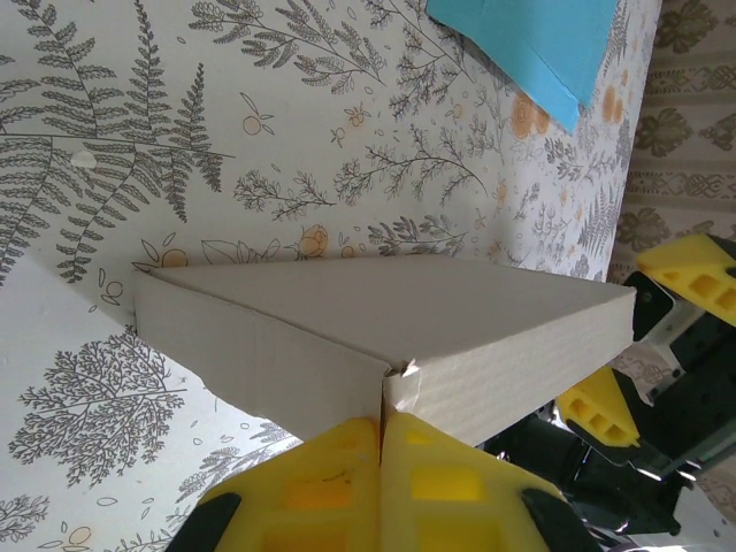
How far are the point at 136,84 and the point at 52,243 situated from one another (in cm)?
6.3

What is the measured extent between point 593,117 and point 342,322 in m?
0.484

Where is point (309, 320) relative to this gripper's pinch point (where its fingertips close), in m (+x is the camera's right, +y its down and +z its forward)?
(-0.018, -0.023, 0.022)

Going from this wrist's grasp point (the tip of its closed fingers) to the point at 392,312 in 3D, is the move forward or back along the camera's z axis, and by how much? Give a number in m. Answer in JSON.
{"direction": "forward", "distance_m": 0.041}

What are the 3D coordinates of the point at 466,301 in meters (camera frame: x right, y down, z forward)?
(0.034, 0.009, 0.163)

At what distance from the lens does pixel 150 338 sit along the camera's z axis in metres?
0.169

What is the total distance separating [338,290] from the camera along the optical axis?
0.158 metres

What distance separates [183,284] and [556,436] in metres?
0.409

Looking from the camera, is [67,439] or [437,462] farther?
[67,439]

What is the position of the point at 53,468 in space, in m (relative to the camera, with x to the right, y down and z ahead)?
(-0.118, 0.071, 0.164)

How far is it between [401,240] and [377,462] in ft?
0.729

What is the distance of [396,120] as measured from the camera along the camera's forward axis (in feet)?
0.853

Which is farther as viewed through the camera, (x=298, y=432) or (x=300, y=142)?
(x=300, y=142)

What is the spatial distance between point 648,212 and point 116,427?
0.719m

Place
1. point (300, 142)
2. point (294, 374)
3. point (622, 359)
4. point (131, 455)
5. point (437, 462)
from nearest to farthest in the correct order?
point (437, 462) → point (294, 374) → point (131, 455) → point (300, 142) → point (622, 359)

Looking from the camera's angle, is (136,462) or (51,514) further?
(136,462)

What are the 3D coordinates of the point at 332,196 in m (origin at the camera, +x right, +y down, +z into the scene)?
(-0.021, -0.042, 0.236)

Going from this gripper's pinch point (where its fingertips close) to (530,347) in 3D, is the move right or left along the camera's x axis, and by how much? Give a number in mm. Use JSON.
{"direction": "right", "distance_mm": 47}

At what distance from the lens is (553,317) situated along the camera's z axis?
15.3 centimetres

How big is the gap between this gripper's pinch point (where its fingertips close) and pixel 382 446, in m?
0.015

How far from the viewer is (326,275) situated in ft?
0.607

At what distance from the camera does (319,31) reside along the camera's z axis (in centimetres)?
20.9

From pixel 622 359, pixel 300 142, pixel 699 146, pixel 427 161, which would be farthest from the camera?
pixel 622 359

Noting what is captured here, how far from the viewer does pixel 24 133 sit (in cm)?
13.8

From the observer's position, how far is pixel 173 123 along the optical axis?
17.0 centimetres

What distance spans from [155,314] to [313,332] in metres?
0.084

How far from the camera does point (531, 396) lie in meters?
0.149
